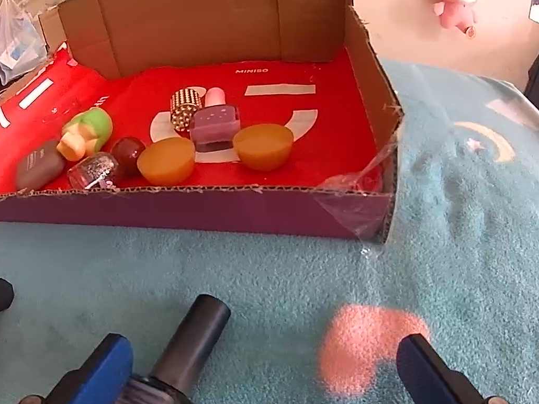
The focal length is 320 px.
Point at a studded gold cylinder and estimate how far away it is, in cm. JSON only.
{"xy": [185, 102], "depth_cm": 22.3}
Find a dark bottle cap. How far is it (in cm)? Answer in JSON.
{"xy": [179, 367], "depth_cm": 10.7}
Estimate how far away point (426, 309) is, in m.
0.130
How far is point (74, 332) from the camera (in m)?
0.137
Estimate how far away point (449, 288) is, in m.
0.135
